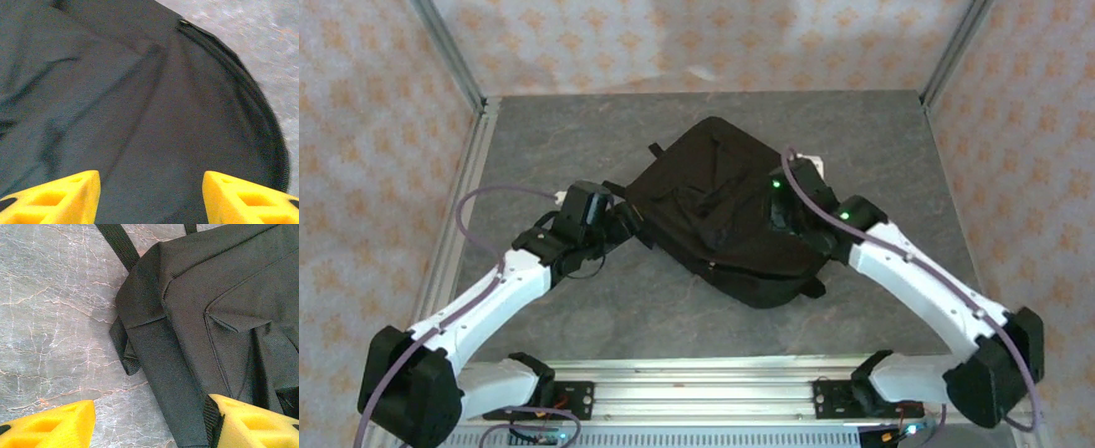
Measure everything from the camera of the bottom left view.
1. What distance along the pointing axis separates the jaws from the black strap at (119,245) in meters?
Around 0.180 m
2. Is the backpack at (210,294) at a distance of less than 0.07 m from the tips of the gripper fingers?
No
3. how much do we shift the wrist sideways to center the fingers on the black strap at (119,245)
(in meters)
Left 0.038 m
